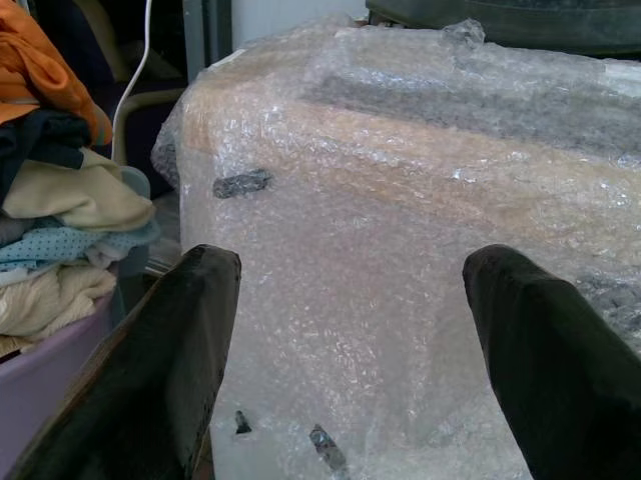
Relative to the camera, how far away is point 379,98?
0.282 meters

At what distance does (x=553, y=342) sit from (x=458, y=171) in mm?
202

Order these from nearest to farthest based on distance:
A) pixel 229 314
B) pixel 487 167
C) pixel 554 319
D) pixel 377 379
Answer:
1. pixel 554 319
2. pixel 229 314
3. pixel 487 167
4. pixel 377 379

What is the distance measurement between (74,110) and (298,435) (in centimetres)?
41.1

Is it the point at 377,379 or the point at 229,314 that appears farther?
the point at 377,379

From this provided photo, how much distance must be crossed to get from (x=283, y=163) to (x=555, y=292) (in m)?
0.262

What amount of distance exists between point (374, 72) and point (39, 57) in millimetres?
336

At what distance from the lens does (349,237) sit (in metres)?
0.304

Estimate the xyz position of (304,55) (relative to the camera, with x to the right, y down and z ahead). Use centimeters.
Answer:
(-1.3, -14.4, 32.8)

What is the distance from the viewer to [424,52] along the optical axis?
0.297 meters

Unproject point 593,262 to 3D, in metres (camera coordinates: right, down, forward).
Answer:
(0.155, 0.016, 0.232)

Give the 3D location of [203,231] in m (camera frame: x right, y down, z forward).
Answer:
(-0.108, -0.002, 0.373)

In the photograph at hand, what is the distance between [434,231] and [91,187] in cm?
36.5

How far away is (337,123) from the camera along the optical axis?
0.289 meters

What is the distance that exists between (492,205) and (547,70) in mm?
105

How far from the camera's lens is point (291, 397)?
0.367 m

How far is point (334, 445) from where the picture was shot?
1.121 ft

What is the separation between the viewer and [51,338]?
39.3 cm

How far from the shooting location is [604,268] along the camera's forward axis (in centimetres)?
23.0

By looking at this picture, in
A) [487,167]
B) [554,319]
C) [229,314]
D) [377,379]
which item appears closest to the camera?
[554,319]

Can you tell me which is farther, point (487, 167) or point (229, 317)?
point (487, 167)

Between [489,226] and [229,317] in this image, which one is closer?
[229,317]

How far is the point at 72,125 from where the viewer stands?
0.417 m
